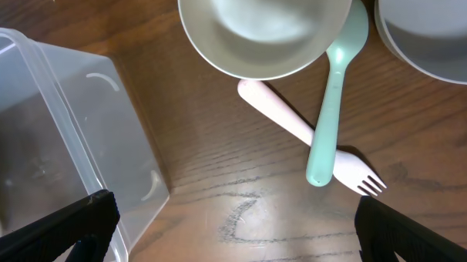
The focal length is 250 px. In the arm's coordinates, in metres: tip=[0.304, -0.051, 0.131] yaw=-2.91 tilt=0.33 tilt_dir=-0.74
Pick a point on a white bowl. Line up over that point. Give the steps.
White bowl: at (267, 23)
Going straight down, the gripper lands at: (262, 136)
Error right in the picture ~ 0.001 m
Error up in the picture ~ 0.099 m
Picture right, in the arm's axes = (cos(yaw), sin(yaw)) = (cos(-2.91), sin(-2.91)) = (-0.973, -0.230)
Picture up, in the arm's axes = (-sin(yaw), cos(yaw)) = (0.230, -0.973)
Move = error right * picture right + error up * picture up = 0.001 * (-0.973, -0.230) + 0.099 * (0.230, -0.973) = (0.022, -0.097) m
Goal = tip + move = (0.304, -0.051) + (0.022, -0.097) = (0.326, -0.148) m
Length of the move = sqrt(0.022**2 + (-0.097)**2) = 0.099 m
Lined up before the move (within 0.02 m)? 0.099 >= 0.02, so no
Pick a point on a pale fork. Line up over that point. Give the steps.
Pale fork: at (275, 111)
Going straight down, the gripper lands at: (262, 136)
Error right in the picture ~ 0.011 m
Error up in the picture ~ 0.024 m
Picture right, in the arm's axes = (cos(yaw), sin(yaw)) = (cos(-2.91), sin(-2.91)) = (-0.973, -0.230)
Picture up, in the arm's axes = (-sin(yaw), cos(yaw)) = (0.230, -0.973)
Move = error right * picture right + error up * picture up = 0.011 * (-0.973, -0.230) + 0.024 * (0.230, -0.973) = (-0.005, -0.026) m
Goal = tip + move = (0.304, -0.051) + (-0.005, -0.026) = (0.299, -0.077) m
Length of the move = sqrt((-0.005)**2 + (-0.026)**2) = 0.026 m
Lined up before the move (within 0.02 m)? 0.026 >= 0.02, so no
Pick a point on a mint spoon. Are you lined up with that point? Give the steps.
Mint spoon: at (333, 100)
Going straight down, the gripper lands at: (262, 136)
Error right in the picture ~ 0.058 m
Error up in the picture ~ 0.034 m
Picture right, in the arm's axes = (cos(yaw), sin(yaw)) = (cos(-2.91), sin(-2.91)) = (-0.973, -0.230)
Picture up, in the arm's axes = (-sin(yaw), cos(yaw)) = (0.230, -0.973)
Move = error right * picture right + error up * picture up = 0.058 * (-0.973, -0.230) + 0.034 * (0.230, -0.973) = (-0.049, -0.046) m
Goal = tip + move = (0.304, -0.051) + (-0.049, -0.046) = (0.255, -0.097) m
Length of the move = sqrt((-0.049)**2 + (-0.046)**2) = 0.067 m
Lined up (within 0.02 m)? 0.067 >= 0.02, so no
